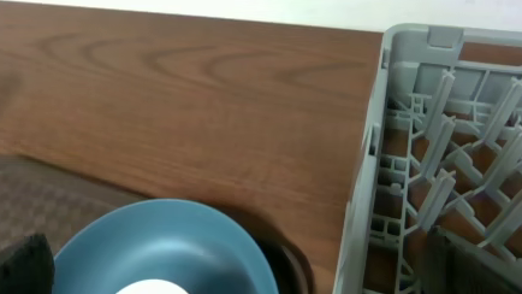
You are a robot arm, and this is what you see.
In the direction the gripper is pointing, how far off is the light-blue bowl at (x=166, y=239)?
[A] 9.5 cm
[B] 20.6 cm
[B] 20.6 cm
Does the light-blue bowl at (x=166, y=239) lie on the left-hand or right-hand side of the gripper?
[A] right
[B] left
[B] left
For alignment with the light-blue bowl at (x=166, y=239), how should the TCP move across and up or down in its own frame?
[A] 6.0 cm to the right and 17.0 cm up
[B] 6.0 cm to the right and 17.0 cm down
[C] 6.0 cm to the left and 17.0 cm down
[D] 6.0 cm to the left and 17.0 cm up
[C] 6.0 cm to the left and 17.0 cm down
